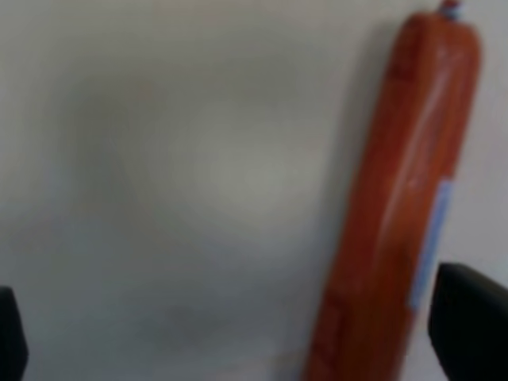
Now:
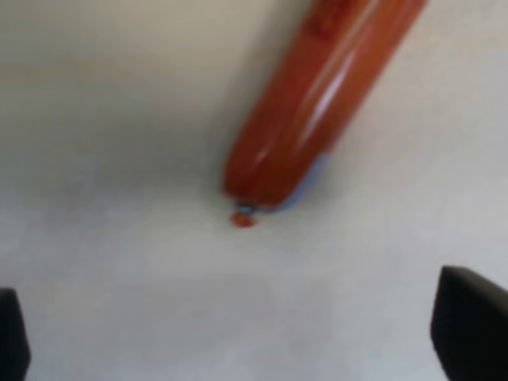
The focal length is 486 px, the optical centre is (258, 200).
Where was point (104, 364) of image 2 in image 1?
out of view
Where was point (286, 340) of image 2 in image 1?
out of view
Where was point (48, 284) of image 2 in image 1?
out of view
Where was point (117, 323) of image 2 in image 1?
out of view
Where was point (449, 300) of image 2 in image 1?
on the gripper
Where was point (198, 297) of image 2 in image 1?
out of view
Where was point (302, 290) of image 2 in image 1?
out of view
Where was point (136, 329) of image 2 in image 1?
out of view
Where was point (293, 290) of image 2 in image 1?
out of view
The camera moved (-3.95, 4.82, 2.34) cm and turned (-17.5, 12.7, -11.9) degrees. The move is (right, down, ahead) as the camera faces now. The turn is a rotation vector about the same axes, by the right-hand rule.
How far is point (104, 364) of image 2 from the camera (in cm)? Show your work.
In image 1: out of view, so can't triangulate
Estimated depth ≈ 18.2 cm
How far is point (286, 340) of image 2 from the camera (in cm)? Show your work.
In image 1: out of view, so can't triangulate
Estimated depth ≈ 18.0 cm
